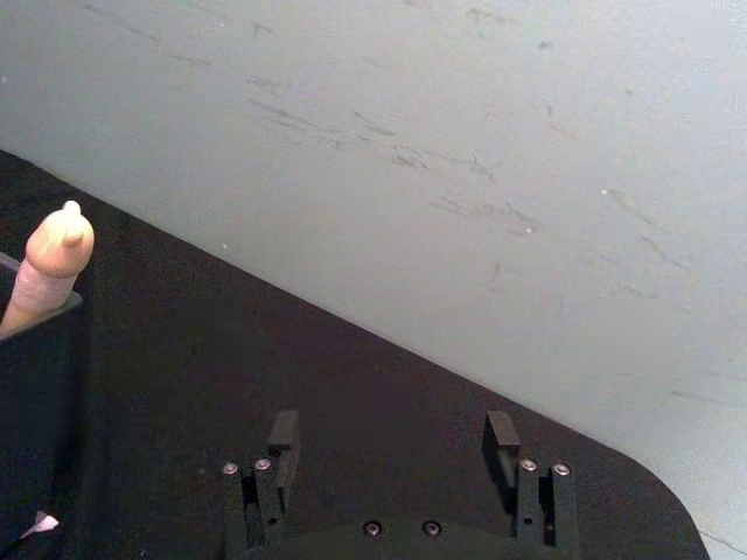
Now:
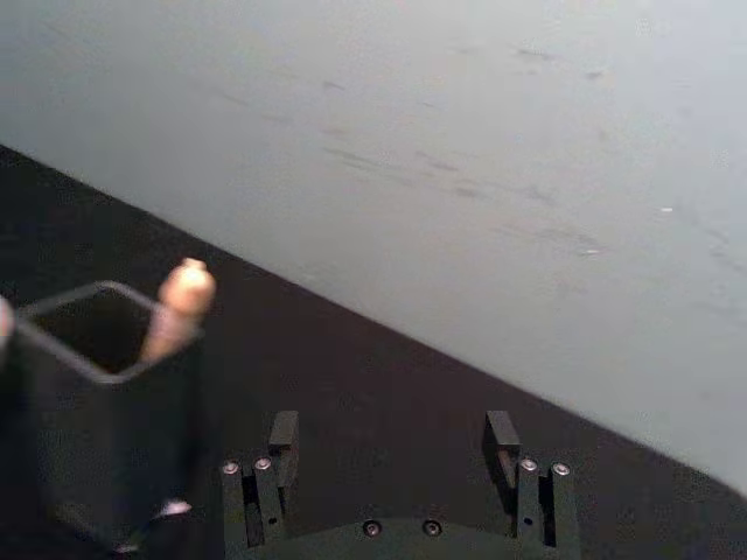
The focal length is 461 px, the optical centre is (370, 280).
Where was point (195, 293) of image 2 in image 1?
[67, 245]
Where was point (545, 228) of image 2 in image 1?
[484, 204]
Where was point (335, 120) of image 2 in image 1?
[262, 69]
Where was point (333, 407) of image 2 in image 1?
[250, 392]
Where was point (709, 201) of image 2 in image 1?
[643, 185]
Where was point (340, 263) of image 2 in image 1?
[261, 232]
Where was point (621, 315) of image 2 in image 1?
[552, 297]
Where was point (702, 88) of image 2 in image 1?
[646, 68]
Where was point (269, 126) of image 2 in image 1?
[183, 69]
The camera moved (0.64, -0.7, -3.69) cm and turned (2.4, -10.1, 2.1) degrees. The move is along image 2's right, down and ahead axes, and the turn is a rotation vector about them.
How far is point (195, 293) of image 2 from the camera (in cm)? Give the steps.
In image 1: (67, 245)
Lens distortion: small
With the camera's turn undone = (67, 245) rotated by (-2.4, 10.1, -2.1) degrees = (172, 275)
Parallax in x = 172 - 195 = -23 px
Pixels from centre = 172 - 370 = -198 px
Depth = (focal length * move right - pixels from centre * move ahead) / parallax = (461 * 0.64 - (-198) * (-3.69)) / (-23) = (295.04 - 730.62) / (-23) = -435.58 / (-23) = 18.9 cm
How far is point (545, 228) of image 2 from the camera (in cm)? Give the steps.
In image 1: (484, 204)
Lens distortion: small
With the camera's turn undone = (484, 204) rotated by (-2.4, 10.1, -2.1) degrees = (571, 214)
Parallax in x = 571 - 545 = 26 px
Pixels from centre = 571 - 370 = 201 px
Depth = (focal length * move right - pixels from centre * move ahead) / parallax = (461 * 0.64 - 201 * (-3.69)) / 26 = (295.04 - (-741.69)) / 26 = 1036.73 / 26 = 39.9 cm
